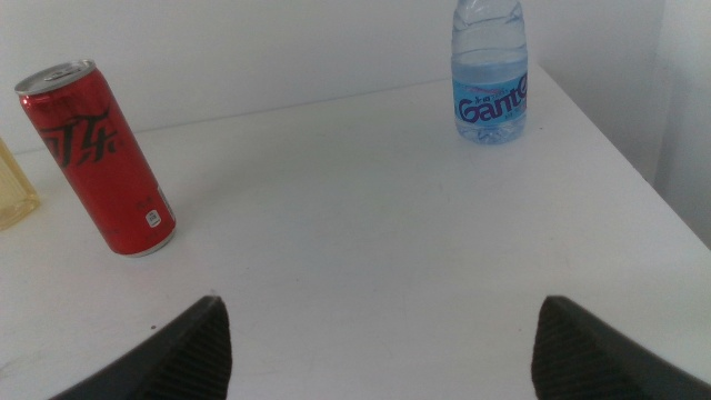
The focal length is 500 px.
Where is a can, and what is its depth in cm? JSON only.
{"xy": [100, 156], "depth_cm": 36.7}
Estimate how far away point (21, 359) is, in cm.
33.5
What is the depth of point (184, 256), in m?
0.403
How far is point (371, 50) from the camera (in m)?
0.599
